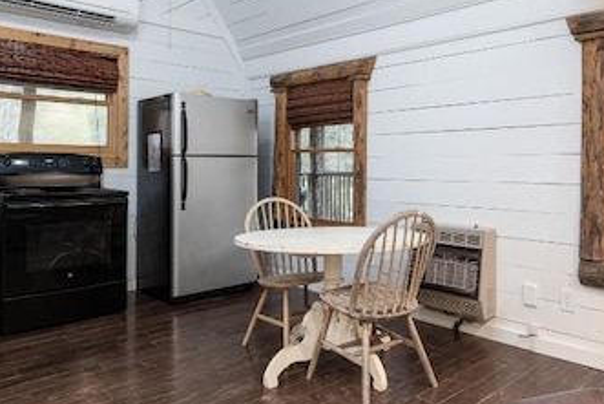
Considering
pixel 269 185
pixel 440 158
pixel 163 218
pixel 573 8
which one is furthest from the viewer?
pixel 269 185

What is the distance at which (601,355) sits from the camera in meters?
2.75

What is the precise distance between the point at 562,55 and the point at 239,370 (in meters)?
2.58

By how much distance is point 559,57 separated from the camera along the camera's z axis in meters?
2.85

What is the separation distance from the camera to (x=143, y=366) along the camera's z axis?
3.13 meters

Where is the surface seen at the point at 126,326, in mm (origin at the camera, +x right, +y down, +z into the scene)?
(-1175, 842, 3888)

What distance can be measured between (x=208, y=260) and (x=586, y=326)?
292cm

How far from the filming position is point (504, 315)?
323 cm

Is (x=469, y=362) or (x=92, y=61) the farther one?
(x=92, y=61)

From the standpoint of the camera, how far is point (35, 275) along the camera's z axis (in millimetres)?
3853

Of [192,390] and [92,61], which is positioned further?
[92,61]

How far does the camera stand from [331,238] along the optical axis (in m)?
2.82

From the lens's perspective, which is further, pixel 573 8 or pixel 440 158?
pixel 440 158

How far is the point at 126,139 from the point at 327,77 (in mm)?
1845

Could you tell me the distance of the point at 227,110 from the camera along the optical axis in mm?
4509

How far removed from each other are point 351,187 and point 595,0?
7.86ft

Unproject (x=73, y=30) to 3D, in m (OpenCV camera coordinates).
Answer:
(-1.81, -1.41, 4.42)

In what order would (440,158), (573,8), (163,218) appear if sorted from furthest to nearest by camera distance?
(163,218) > (440,158) > (573,8)

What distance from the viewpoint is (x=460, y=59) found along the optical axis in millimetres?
3374

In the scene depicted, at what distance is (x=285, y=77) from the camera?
190 inches

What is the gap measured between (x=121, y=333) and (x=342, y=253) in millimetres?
1966

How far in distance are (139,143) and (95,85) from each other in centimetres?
60

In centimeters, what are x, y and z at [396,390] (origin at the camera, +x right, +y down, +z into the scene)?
(50, 94, 265)
